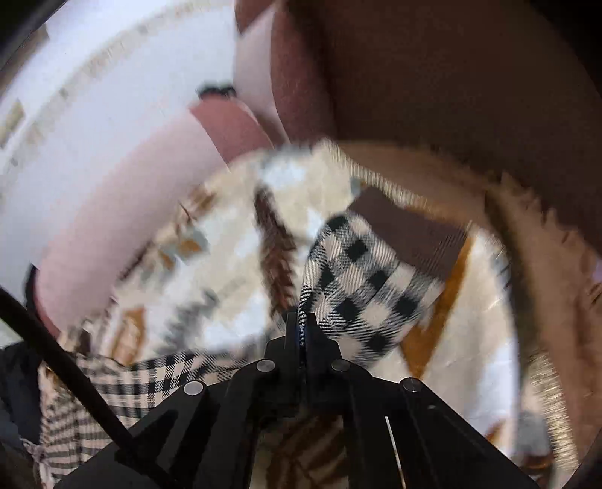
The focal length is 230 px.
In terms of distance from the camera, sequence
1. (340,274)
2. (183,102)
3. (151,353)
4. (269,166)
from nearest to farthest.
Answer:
(340,274) → (151,353) → (269,166) → (183,102)

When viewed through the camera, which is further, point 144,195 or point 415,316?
point 144,195

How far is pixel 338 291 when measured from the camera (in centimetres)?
14.7

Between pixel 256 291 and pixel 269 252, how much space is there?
0.048 metres

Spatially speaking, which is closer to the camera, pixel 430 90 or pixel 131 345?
pixel 430 90

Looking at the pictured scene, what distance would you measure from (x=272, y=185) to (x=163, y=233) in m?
0.239

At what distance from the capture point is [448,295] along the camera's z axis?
12.2cm

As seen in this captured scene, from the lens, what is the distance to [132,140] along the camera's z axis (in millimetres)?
483

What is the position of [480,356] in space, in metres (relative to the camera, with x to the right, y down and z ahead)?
(0.102, 0.055, 0.091)

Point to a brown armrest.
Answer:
(452, 75)

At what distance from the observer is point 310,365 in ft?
0.272

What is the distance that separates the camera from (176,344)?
0.684 ft

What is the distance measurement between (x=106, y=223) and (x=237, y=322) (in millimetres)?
380

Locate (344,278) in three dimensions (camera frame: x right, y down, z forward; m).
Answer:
(0.032, 0.013, 0.151)

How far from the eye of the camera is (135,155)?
1.209ft

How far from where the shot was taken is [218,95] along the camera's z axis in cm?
45.5

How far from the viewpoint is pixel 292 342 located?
9.6 centimetres

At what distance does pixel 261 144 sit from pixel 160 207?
230mm
